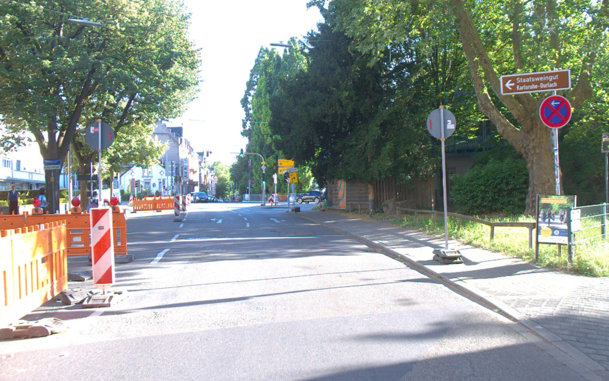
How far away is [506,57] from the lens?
27.2 metres

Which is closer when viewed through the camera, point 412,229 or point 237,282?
point 237,282

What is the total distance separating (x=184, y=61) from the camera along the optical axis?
1245 inches

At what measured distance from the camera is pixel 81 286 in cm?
930

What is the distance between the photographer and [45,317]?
280 inches

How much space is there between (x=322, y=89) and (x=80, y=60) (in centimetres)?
1304

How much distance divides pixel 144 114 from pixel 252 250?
1263 inches

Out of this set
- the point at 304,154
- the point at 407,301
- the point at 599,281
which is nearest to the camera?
the point at 407,301

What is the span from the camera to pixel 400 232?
1720cm

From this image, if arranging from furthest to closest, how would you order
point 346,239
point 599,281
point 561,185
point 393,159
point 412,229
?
point 393,159 → point 561,185 → point 412,229 → point 346,239 → point 599,281

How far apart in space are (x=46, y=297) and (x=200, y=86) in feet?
137

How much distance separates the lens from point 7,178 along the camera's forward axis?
238 feet

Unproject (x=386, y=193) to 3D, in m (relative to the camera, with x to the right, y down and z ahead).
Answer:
(4.52, 0.14, 30.47)

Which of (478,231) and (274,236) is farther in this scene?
(274,236)

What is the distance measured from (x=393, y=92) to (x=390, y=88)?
8.49ft

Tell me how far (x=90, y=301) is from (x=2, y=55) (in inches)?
1059

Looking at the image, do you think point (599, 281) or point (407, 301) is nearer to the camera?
point (407, 301)

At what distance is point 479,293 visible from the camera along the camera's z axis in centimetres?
758

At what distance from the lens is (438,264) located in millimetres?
10278

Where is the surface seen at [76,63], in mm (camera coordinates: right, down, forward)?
(-13062, -6950, 31837)

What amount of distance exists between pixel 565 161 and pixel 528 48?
9945 millimetres

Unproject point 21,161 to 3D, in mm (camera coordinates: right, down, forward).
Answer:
(-39979, -3866, 78758)

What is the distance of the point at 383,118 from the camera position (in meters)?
28.2
